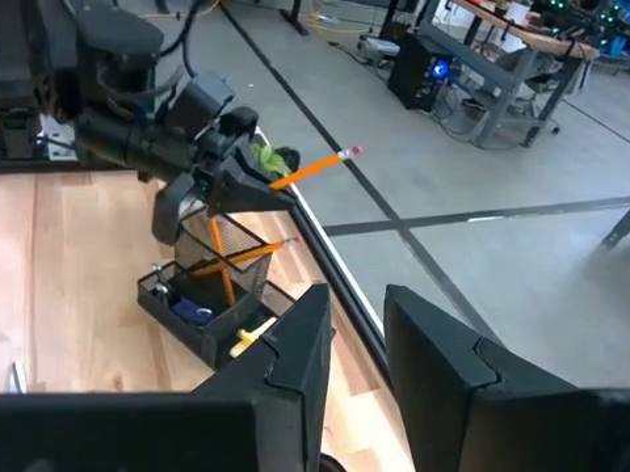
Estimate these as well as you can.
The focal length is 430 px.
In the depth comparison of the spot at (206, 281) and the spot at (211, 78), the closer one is the spot at (211, 78).
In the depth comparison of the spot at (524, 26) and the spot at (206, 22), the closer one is the spot at (524, 26).
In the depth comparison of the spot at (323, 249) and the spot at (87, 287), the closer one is the spot at (87, 287).
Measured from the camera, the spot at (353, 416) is 46.1 centimeters away.
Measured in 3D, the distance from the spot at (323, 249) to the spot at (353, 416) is 24.3 centimeters.
